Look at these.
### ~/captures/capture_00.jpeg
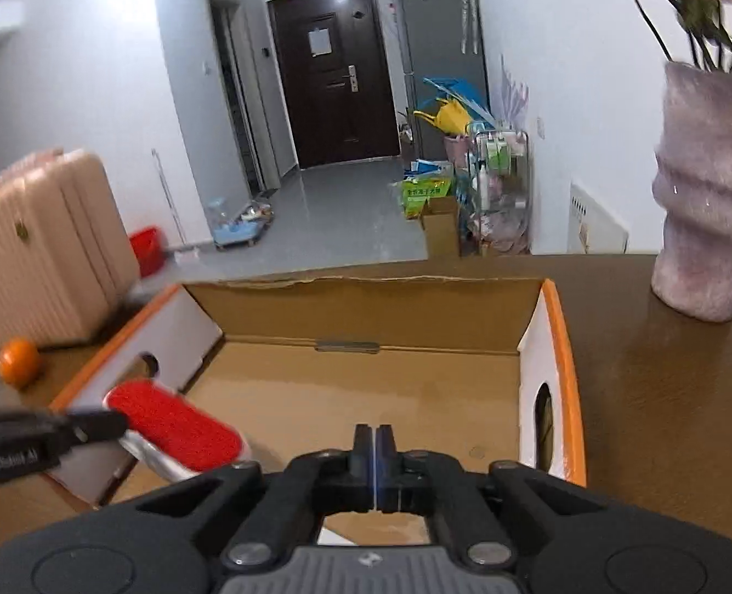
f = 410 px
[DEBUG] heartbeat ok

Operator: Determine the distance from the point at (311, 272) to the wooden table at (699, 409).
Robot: 0.425 metres
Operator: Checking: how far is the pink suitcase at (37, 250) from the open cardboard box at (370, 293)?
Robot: 0.395 metres
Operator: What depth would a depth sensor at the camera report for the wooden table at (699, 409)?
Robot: 0.221 metres
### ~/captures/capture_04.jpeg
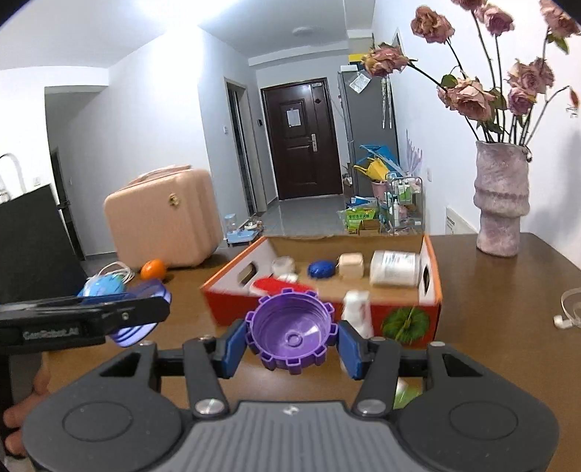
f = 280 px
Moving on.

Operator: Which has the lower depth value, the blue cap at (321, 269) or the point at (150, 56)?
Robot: the blue cap at (321, 269)
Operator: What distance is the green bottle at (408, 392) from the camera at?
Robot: 0.210 metres
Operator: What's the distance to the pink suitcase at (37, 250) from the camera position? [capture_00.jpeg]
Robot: 0.360 metres
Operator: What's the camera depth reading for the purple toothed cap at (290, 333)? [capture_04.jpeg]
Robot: 0.141 metres
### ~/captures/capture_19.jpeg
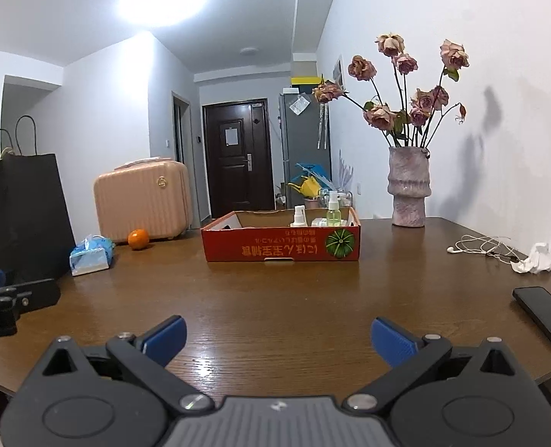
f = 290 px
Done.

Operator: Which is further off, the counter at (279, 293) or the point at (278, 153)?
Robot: the point at (278, 153)
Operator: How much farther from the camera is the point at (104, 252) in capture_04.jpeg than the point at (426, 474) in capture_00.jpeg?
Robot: 3.421 metres
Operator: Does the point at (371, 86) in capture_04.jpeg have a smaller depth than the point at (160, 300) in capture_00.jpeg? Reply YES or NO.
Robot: NO
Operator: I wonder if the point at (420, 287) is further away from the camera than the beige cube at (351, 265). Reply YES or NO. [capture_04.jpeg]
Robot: NO
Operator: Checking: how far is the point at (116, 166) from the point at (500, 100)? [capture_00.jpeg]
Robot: 2.593 metres
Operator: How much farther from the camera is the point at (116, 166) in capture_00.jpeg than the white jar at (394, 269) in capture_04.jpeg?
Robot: 2.015 metres
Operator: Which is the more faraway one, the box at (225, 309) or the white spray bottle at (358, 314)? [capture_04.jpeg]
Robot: the box
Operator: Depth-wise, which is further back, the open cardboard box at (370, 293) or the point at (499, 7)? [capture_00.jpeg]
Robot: the point at (499, 7)
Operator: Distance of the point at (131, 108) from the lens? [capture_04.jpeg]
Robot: 2.685 metres
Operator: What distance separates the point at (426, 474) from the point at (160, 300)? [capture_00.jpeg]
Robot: 0.323 metres
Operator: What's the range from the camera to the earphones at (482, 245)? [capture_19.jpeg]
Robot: 0.568 metres
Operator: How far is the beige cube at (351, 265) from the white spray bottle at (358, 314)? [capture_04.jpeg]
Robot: 0.225 metres
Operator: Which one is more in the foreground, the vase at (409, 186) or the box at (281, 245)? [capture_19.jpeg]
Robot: the box
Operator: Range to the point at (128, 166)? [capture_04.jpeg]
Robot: 2.948 metres
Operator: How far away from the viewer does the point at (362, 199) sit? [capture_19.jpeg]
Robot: 2.079 metres
